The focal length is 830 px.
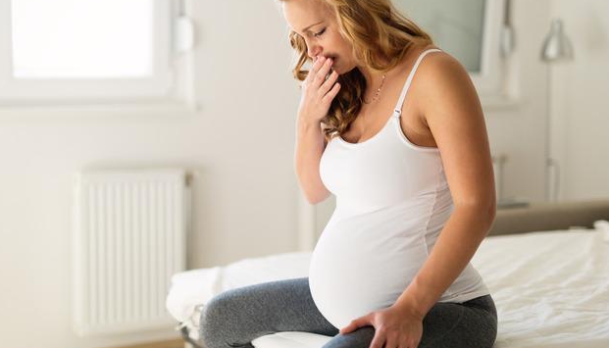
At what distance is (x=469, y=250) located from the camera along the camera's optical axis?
136 centimetres

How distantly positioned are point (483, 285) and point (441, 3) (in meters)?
2.46

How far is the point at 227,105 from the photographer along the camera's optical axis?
3222 millimetres

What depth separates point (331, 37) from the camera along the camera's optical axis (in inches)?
61.7

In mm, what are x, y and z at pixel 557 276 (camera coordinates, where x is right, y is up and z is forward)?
(646, -263, 2146)

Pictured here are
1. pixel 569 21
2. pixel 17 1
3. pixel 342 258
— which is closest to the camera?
pixel 342 258

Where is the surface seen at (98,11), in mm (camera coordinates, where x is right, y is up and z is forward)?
(-750, 593, 3022)

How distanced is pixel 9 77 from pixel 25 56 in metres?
0.11

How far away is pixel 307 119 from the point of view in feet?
5.54

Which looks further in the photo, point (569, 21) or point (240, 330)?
point (569, 21)

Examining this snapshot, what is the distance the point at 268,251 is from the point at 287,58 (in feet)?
2.56

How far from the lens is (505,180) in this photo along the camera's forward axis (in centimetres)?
402

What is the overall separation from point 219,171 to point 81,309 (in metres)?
0.73

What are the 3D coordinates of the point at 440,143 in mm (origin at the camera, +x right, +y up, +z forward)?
(225, 50, 1381)

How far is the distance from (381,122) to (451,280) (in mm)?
330

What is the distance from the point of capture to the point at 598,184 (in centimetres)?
385

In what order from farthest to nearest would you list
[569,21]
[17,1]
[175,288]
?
1. [569,21]
2. [17,1]
3. [175,288]

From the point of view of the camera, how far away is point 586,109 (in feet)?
12.7

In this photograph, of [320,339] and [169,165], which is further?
[169,165]

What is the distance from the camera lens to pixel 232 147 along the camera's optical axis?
3255 mm

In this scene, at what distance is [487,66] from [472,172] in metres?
2.66

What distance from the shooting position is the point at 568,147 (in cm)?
401

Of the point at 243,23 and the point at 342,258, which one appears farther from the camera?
the point at 243,23
